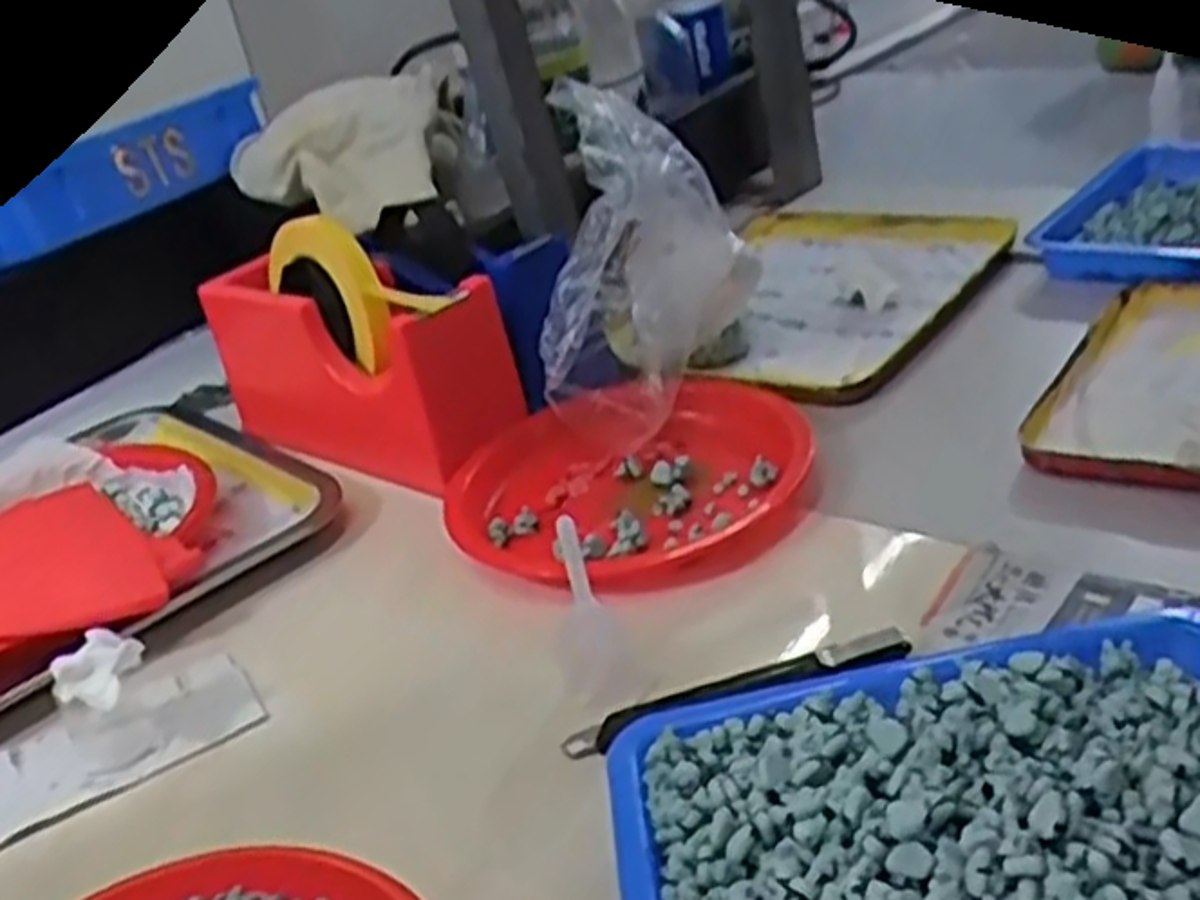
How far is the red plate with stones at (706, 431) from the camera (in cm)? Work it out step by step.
Edges: (446, 532), (815, 450)
True size across the view ≈ 18.9 cm
Size in pixels = √((815 - 446)² + (532 - 450)²) = 378 px
Focal length ≈ 1220 px
Distance = focal length · true size / size in pixels = 1220 · 18.9 / 378 = 61.0 cm
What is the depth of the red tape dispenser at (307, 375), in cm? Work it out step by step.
Edges: (198, 294), (526, 411)
True size across the view ≈ 20.0 cm
Size in pixels = √((526 - 198)² + (411 - 294)²) = 348 px
Distance = focal length · true size / size in pixels = 1220 · 20.0 / 348 = 70.1 cm
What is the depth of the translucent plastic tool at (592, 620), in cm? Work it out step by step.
Edges: (574, 520), (581, 699)
True size across the view ≈ 7.0 cm
Size in pixels = √((581 - 574)² + (699 - 520)²) = 179 px
Distance = focal length · true size / size in pixels = 1220 · 7.0 / 179 = 47.7 cm
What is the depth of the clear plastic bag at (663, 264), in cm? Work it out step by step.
Edges: (630, 102), (621, 453)
True size across the view ≈ 18.8 cm
Size in pixels = √((630 - 621)² + (453 - 102)²) = 351 px
Distance = focal length · true size / size in pixels = 1220 · 18.8 / 351 = 65.3 cm
